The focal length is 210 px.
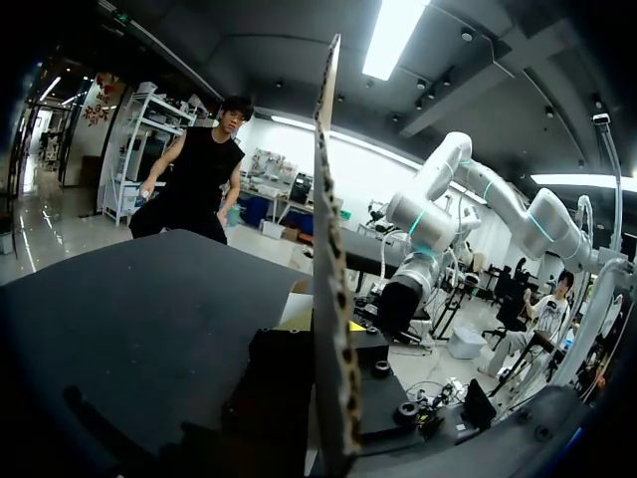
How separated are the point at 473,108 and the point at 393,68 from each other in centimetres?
209.2

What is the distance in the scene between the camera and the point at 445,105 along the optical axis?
2.279 meters

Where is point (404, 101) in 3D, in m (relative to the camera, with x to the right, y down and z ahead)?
(1.612, -2.540, 3.215)

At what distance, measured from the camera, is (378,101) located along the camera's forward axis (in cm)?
359.2

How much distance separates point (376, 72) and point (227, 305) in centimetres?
232.1

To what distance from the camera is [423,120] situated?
3.094 meters

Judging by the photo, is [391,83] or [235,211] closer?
[391,83]

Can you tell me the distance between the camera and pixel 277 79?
373.2cm

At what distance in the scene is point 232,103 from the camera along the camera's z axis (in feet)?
2.971

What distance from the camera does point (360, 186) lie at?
16.018ft

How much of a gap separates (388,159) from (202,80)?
4.638 m

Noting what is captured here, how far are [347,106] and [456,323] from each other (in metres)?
4.859

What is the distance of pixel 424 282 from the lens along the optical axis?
1.283 feet

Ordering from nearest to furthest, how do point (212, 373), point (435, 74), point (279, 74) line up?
point (212, 373), point (435, 74), point (279, 74)

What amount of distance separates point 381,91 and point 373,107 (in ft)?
2.601

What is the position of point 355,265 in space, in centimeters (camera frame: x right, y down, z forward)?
(22.1, 19.8, 129.1)

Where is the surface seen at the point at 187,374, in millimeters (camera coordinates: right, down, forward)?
(-171, 182, 184)

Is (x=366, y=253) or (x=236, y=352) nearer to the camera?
(x=236, y=352)

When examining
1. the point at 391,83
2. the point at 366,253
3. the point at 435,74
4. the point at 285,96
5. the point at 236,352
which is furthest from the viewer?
the point at 285,96

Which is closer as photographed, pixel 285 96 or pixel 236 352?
pixel 236 352

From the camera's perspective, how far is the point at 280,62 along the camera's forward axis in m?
2.980

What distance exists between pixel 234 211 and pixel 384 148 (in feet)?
11.625

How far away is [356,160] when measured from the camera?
482.2 centimetres
